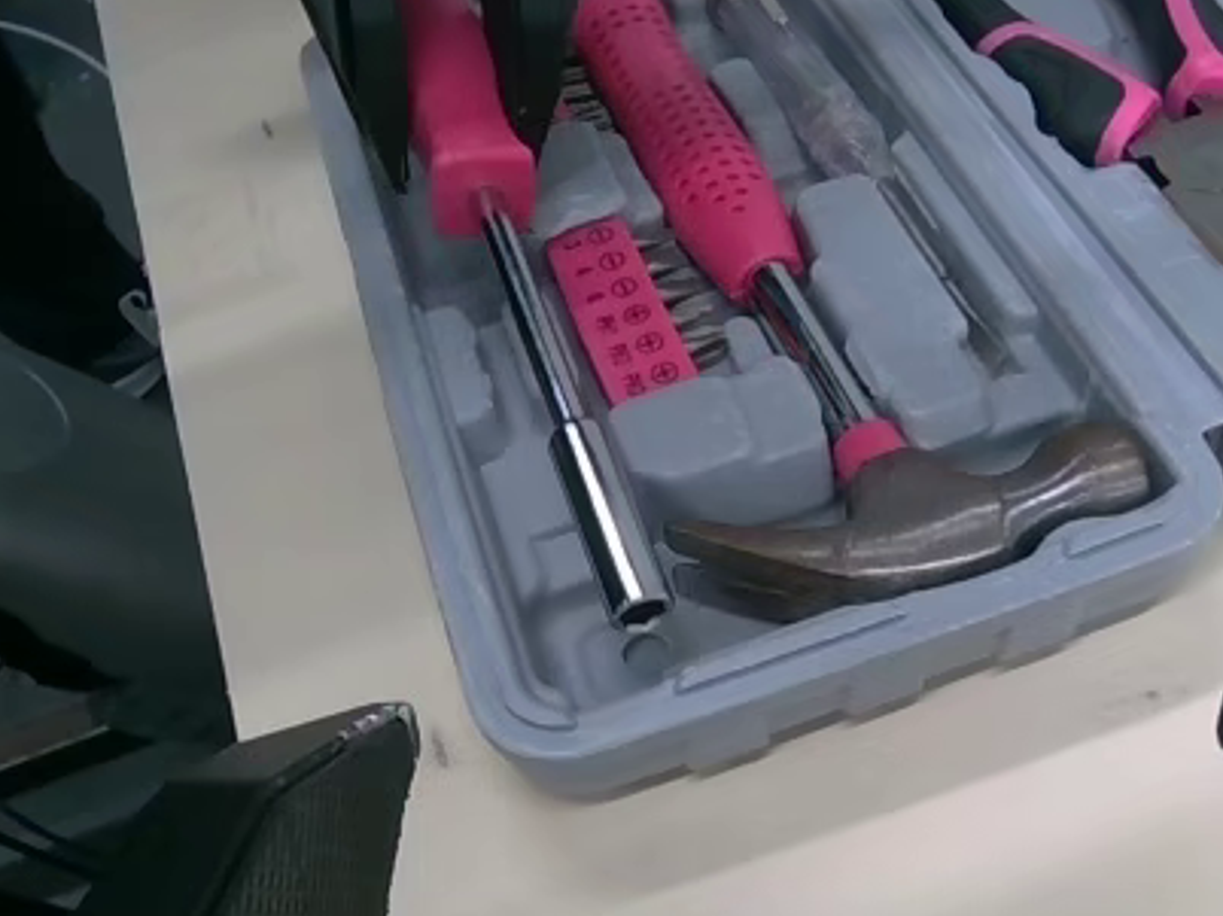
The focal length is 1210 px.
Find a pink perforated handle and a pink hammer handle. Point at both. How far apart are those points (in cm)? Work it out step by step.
Pink perforated handle: pixel (695, 153), depth ~ 24.2 cm
Pink hammer handle: pixel (460, 123), depth ~ 21.5 cm
Offset in the image plane ~ 4.2 cm
Depth offset = 24.2 - 21.5 = 2.7 cm
Distance = sqrt(offset in the image plane**2 + depth offset**2) = sqrt(4.2**2 + 2.7**2) = 5.0 cm
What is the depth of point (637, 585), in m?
0.184
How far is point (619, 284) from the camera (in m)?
0.227
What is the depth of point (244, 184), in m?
0.279
